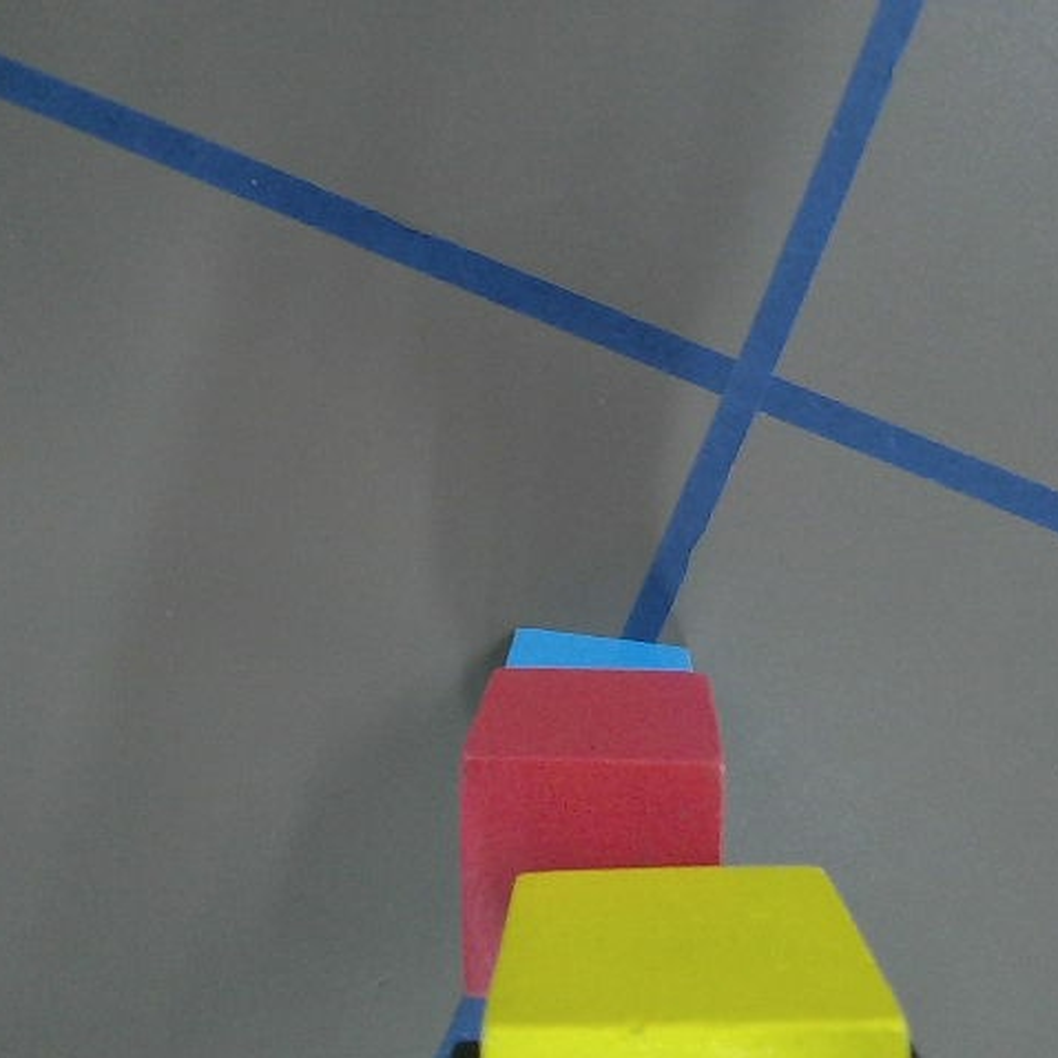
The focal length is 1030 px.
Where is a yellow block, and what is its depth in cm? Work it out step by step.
Location: (665, 963)
Edges: (499, 965), (877, 965)
Size in pixels = 877 - 499 = 378 px
Physical size ~ 5.4 cm
Depth = focal length * physical size / size in pixels = 1030 * 5.4 / 378 = 14.7 cm
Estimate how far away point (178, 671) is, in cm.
28.7
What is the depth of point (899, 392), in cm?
26.9
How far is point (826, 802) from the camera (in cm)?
29.4
